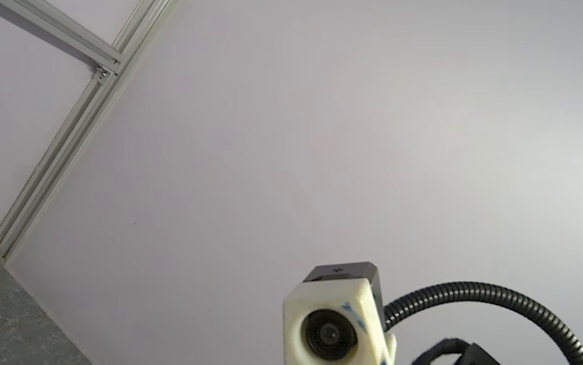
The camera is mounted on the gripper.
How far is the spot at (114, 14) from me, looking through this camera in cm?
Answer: approx. 70.4 centimeters
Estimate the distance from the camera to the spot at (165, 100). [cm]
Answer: approx. 74.3 centimeters
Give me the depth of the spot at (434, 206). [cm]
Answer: approx. 64.6 centimeters
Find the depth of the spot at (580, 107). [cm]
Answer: approx. 62.7 centimeters
